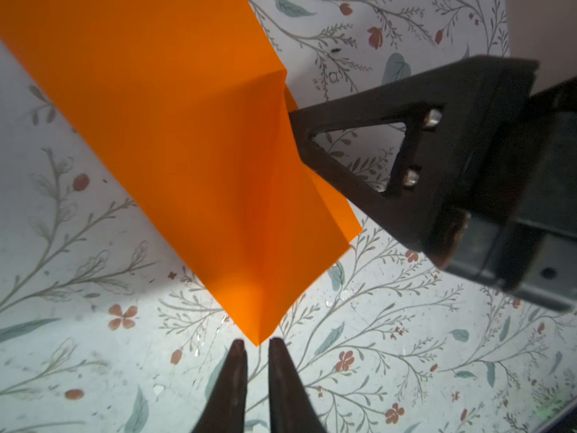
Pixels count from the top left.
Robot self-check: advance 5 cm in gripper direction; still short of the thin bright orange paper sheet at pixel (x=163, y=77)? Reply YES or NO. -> YES
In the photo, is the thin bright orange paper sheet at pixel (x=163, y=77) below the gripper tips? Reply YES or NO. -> NO.
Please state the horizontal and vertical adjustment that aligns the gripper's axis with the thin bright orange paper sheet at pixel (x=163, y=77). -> To line the gripper up with the thin bright orange paper sheet at pixel (x=163, y=77), it should move 4.4 cm left and 9.0 cm up.
